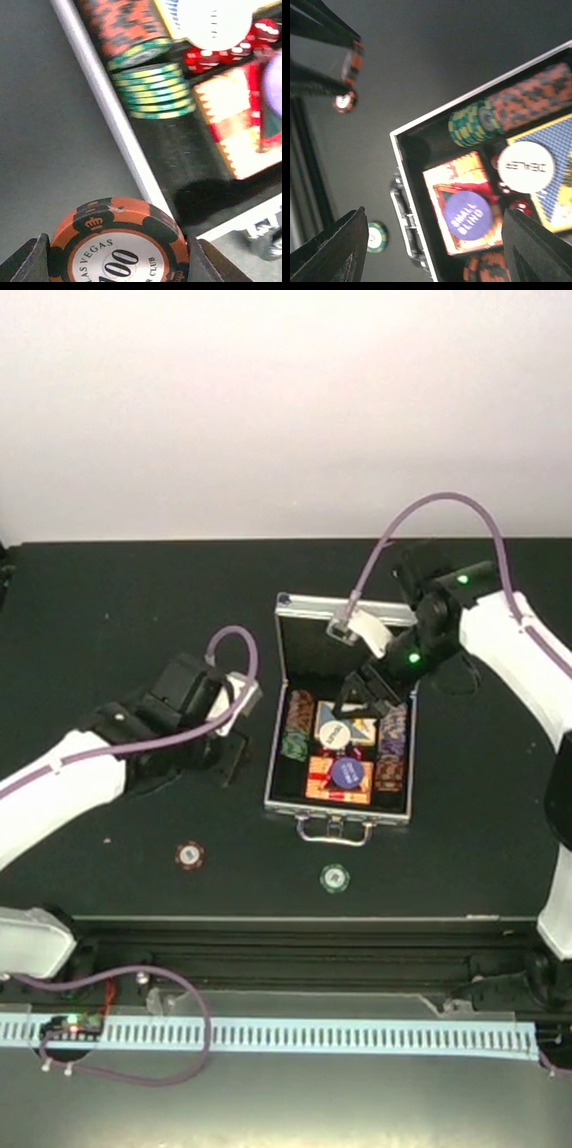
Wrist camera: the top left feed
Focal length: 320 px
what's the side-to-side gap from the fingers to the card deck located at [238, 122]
right by 75 mm
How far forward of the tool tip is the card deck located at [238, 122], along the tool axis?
approximately 119 mm
